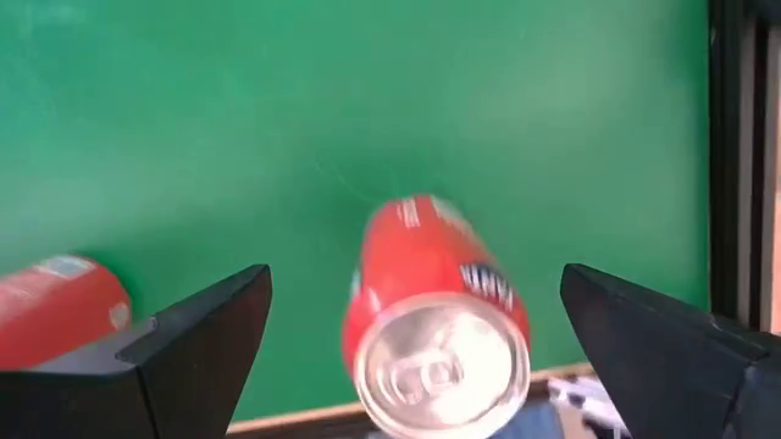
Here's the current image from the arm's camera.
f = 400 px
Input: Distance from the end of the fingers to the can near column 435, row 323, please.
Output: 1.6 cm.
